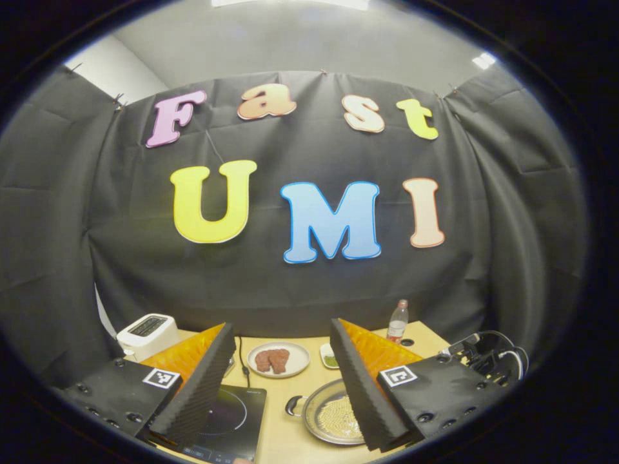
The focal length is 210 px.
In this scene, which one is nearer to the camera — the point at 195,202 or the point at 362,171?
the point at 195,202

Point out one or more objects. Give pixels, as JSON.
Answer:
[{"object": "pot", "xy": [331, 415]}, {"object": "cooktop", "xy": [233, 419]}]

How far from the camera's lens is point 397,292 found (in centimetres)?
80.5

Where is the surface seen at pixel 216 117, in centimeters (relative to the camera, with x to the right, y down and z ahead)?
(-38.1, -57.9, 70.5)

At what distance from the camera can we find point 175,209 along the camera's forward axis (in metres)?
0.682

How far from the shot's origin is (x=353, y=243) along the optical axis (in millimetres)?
783

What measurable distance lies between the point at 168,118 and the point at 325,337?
4.445ft

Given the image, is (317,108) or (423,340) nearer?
(423,340)

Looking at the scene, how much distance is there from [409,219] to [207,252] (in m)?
0.834

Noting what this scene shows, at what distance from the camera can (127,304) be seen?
648mm

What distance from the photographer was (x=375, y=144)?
0.779m

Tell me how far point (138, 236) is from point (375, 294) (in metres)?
1.051

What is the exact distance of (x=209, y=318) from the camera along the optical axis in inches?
28.80

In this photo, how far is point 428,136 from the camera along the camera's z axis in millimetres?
809

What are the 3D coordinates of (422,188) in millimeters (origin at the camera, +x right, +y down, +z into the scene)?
(507, -215, 794)

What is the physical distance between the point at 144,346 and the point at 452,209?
1.357 metres

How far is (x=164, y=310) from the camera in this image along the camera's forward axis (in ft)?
2.285
